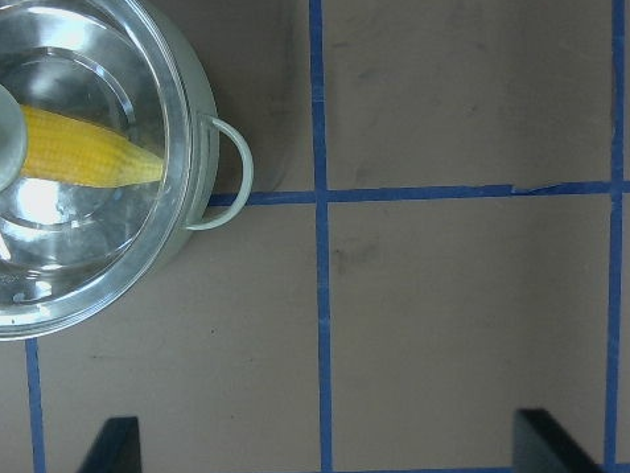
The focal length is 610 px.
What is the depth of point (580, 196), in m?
0.490
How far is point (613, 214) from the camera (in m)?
0.491
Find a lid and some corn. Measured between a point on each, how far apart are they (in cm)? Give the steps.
Lid: pixel (11, 68), depth ≈ 38.9 cm
Corn: pixel (71, 152), depth ≈ 37.9 cm
Difference across the image ≈ 6.9 cm
Depth difference = 38.9 - 37.9 = 1.0 cm
Distance = √(difference across the image² + depth difference²) = √(6.9² + 1.0²) = 7.0 cm
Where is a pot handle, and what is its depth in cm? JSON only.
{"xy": [225, 127], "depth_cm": 39.5}
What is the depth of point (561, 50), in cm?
48.0
